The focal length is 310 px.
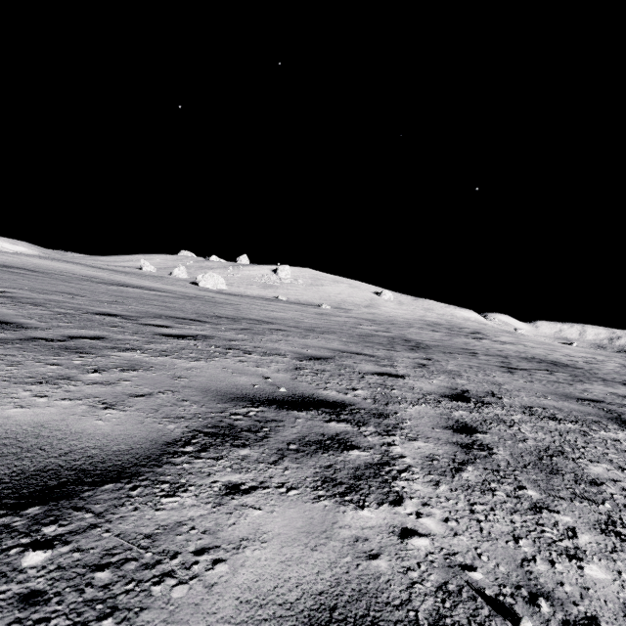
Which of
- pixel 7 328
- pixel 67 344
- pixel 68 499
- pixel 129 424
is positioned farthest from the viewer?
pixel 7 328

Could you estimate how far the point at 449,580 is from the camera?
100 centimetres

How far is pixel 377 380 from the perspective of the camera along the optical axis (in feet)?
13.5

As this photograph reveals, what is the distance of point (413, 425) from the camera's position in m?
2.48

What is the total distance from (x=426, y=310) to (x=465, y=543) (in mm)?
74652

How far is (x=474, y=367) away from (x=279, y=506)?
25.9ft

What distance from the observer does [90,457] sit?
53.2 inches

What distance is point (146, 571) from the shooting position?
86cm

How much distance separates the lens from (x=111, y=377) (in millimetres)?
2436

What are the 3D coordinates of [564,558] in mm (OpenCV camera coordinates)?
(968, 942, 1203)

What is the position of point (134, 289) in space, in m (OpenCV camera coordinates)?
(-9.74, -1.31, 17.08)

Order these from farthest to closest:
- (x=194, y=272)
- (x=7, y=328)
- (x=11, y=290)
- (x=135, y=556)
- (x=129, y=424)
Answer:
(x=194, y=272) > (x=11, y=290) > (x=7, y=328) > (x=129, y=424) > (x=135, y=556)

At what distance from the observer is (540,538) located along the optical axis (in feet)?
4.26

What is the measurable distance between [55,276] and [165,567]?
19361 mm

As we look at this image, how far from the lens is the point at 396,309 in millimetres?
62625

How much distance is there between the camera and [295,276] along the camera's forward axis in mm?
72938

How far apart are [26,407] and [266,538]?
1575 millimetres

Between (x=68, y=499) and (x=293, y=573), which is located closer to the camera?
(x=293, y=573)

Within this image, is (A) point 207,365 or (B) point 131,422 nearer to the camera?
(B) point 131,422

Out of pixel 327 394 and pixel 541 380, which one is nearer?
pixel 327 394

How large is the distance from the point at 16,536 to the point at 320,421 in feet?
5.34

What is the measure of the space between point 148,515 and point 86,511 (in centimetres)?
20

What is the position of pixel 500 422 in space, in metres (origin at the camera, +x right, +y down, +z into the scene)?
(1.82, 1.06, 3.04)
